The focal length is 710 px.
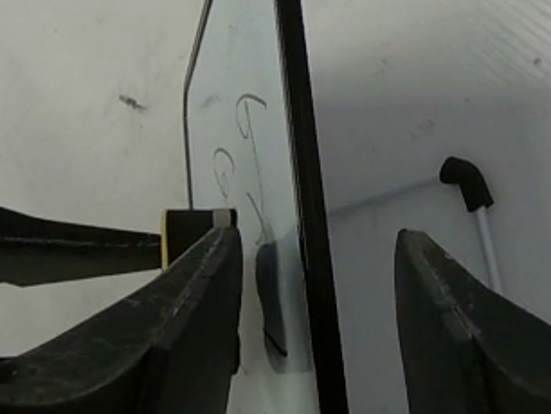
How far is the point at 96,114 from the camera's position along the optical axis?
0.453 meters

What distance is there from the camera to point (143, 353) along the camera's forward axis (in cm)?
8.3

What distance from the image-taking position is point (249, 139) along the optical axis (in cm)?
19.0

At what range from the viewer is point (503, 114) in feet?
0.898

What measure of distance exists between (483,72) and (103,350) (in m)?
0.233

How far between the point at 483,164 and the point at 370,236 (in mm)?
60

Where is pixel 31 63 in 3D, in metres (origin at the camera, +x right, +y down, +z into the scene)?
(-0.174, -0.103, 0.510)

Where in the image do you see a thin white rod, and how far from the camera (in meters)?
[465, 180], 0.278 meters

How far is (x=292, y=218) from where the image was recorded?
0.492 ft

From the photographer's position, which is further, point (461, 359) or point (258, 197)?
point (258, 197)

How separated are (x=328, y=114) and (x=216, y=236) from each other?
0.204 meters

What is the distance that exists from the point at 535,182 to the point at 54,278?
17.3 cm

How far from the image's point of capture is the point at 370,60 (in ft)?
1.042

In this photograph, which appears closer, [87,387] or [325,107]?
[87,387]

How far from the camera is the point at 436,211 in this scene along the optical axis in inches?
11.42

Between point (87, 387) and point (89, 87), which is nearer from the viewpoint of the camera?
point (87, 387)

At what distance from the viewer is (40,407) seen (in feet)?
0.161

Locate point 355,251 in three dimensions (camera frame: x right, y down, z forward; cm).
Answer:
(3.6, 1.9, 31.5)
